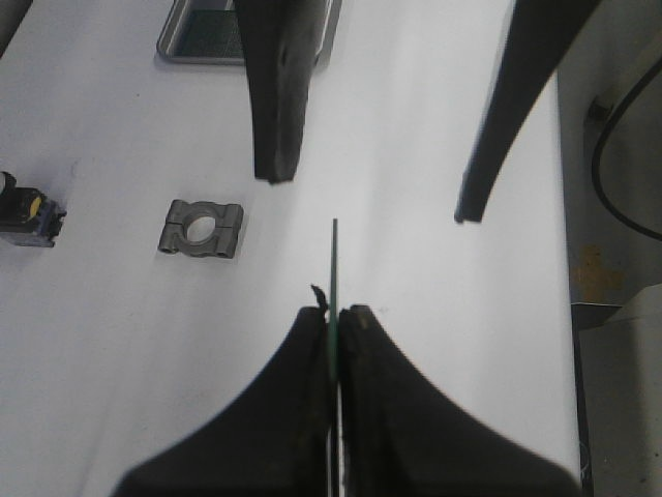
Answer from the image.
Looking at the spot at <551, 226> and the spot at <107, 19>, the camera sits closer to the spot at <551, 226>.
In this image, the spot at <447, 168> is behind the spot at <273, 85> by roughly 0.23 m.
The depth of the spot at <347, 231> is 0.35 m.
